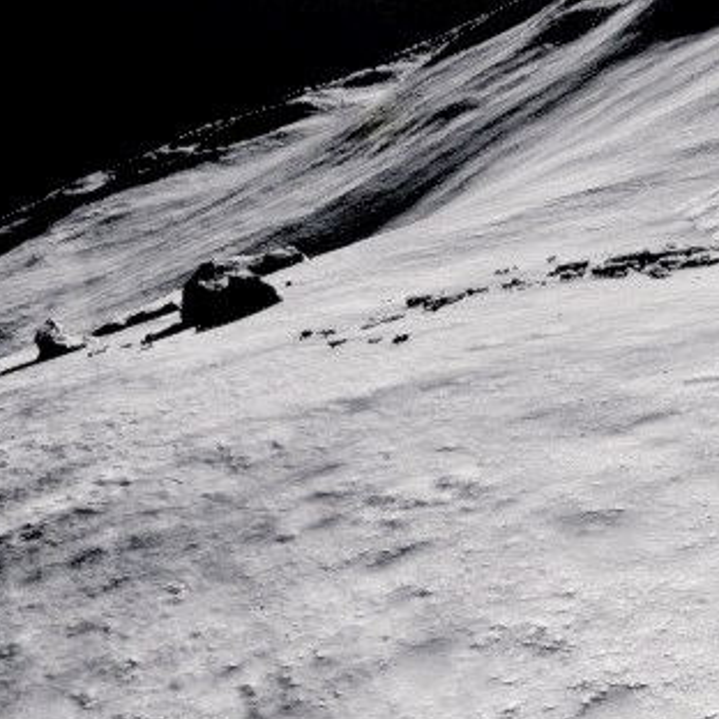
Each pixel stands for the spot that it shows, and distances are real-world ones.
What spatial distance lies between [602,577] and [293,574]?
15.2 feet

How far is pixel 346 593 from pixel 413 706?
256cm

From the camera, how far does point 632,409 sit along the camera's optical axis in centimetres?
1210

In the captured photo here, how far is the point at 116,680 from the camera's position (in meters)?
10.4

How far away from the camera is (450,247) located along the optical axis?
45.8 meters

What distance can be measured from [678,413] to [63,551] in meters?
12.1

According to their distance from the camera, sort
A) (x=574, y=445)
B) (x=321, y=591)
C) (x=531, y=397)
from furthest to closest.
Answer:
1. (x=531, y=397)
2. (x=574, y=445)
3. (x=321, y=591)

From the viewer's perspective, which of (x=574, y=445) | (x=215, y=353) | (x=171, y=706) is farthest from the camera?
(x=215, y=353)

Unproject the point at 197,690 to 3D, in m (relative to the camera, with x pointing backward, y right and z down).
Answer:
(-9.43, -1.92, 3.87)

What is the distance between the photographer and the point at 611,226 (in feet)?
123

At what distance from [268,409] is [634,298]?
34.9 feet

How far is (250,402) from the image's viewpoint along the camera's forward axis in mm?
20855

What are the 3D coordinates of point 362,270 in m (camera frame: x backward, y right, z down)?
(-47.42, 0.28, -5.94)

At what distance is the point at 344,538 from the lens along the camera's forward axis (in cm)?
1146

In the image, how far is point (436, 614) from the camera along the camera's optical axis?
876cm

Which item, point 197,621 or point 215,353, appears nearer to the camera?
point 197,621

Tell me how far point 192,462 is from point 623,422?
33.1 ft

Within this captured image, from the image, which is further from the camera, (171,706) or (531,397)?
(531,397)

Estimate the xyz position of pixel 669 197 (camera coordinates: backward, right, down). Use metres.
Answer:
(-40.85, 17.76, -9.40)

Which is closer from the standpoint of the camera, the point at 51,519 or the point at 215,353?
the point at 51,519

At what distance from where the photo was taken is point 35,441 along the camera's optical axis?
2555cm

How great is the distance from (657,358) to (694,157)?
4148 centimetres

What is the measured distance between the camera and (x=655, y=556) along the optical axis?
8.11m
